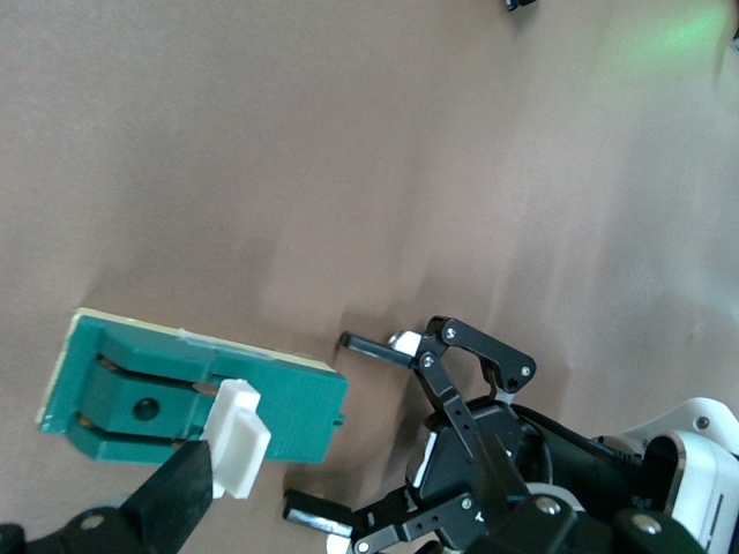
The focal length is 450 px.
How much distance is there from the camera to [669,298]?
1.388ft

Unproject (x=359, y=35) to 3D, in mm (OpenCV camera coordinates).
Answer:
(-7, -126, 230)

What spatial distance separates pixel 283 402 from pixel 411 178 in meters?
0.141

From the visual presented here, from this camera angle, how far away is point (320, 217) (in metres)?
0.231

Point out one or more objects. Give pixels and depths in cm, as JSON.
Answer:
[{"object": "white lever", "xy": [237, 439], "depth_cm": 14.3}]

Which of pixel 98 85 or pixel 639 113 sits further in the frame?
pixel 639 113

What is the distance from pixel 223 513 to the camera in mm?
223

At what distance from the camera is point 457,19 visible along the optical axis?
26.0 cm

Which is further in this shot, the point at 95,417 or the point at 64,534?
the point at 95,417

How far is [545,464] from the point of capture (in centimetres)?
23.1

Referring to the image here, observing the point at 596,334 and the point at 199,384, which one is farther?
the point at 596,334

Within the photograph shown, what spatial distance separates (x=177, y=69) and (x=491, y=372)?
0.713 feet

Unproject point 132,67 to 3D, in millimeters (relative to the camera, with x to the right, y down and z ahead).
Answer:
(-98, -86, 181)

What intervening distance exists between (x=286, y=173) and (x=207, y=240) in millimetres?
50

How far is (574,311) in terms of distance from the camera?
35.1 centimetres

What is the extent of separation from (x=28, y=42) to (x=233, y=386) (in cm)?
14.7

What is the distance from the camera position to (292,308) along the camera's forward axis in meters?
0.229

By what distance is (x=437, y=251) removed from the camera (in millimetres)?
273
